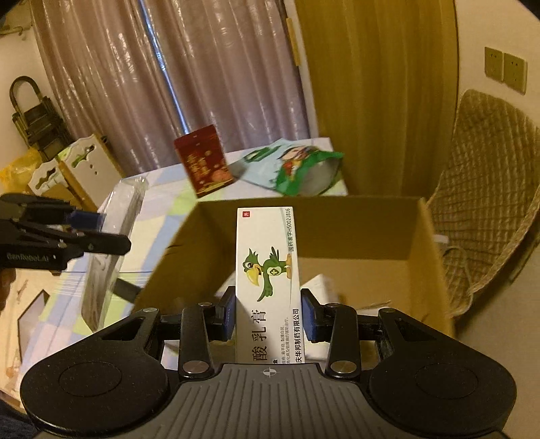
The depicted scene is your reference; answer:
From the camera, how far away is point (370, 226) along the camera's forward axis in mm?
332

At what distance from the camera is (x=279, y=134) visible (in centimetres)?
154.8

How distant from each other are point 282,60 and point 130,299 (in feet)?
4.538

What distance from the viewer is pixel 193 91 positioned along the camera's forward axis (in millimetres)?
1373

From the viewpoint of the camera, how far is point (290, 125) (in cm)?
149.2

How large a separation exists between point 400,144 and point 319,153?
1.356 ft

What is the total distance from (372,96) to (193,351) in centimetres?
77.4

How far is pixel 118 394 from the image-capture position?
1.61 inches

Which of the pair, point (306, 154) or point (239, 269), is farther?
point (306, 154)

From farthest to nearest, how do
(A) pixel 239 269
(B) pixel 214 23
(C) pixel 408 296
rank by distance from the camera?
(B) pixel 214 23 → (C) pixel 408 296 → (A) pixel 239 269

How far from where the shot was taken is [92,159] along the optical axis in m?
1.152

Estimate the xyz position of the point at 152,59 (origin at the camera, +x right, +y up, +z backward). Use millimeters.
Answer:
(-711, 1066, -1145)

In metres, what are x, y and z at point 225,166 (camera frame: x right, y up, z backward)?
(-0.104, 0.164, -0.597)

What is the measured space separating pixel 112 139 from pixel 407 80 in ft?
6.178

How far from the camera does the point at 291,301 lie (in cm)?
12.2

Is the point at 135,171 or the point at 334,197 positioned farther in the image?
the point at 135,171

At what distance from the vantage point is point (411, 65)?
52.4 centimetres

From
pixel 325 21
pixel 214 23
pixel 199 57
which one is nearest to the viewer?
pixel 325 21

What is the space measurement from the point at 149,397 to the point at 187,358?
1.9cm

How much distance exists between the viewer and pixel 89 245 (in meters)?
0.163

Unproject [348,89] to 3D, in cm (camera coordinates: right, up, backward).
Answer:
(22.9, 41.5, -61.3)

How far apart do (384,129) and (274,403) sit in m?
0.824

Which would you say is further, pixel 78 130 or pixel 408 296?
pixel 78 130
